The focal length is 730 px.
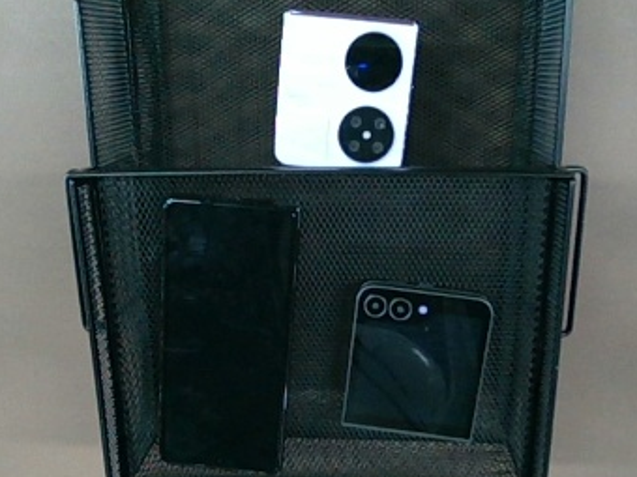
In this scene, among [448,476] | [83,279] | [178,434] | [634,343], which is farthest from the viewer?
[634,343]

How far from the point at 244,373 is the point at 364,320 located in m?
0.071

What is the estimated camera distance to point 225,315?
38.4cm

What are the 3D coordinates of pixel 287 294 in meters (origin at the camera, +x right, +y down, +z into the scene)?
(-0.016, 0.030, 0.379)

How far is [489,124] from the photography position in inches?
19.41

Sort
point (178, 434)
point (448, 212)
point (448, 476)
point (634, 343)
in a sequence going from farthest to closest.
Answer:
point (634, 343), point (448, 212), point (448, 476), point (178, 434)

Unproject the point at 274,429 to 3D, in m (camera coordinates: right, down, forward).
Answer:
(-0.024, 0.106, 0.395)

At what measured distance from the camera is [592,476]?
1.793ft

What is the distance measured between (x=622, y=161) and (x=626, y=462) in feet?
0.761

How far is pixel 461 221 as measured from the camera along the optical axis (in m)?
0.491

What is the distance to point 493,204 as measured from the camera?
19.27 inches

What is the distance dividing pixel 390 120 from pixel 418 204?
0.289 ft

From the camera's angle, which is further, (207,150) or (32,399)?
(32,399)

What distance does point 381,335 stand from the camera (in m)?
0.382

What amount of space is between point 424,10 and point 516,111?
0.089 meters

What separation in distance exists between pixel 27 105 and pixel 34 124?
0.013 meters

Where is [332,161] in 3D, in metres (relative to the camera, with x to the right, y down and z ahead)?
(0.008, -0.043, 0.421)

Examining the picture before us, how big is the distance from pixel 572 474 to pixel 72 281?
41.0 cm

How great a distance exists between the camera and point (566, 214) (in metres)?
0.351

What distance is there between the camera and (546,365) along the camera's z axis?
1.257 feet

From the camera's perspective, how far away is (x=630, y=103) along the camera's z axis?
481 mm

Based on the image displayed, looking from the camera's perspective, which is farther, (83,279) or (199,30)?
(199,30)

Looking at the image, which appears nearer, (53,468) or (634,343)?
(634,343)
